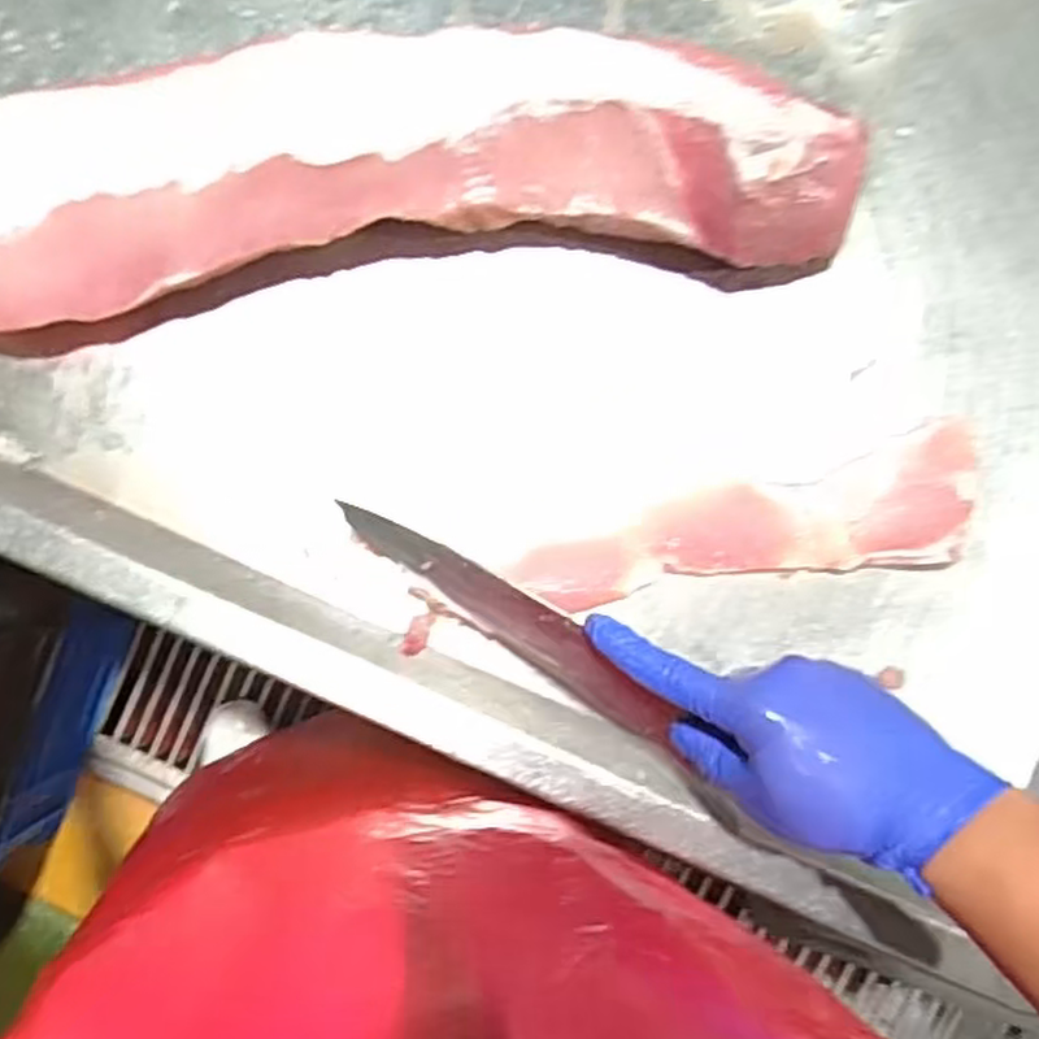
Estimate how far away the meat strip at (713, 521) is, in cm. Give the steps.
Opposite edges: (510, 581), (975, 455)
Actual span ≈ 26.0 cm
Apparent span = √((975 − 510)² + (581 − 455)²) = 482 px
Focal length ≈ 940 px
Depth = focal length × actual span ÷ apparent span = 940 × 26.0 ÷ 482 = 50.7 cm
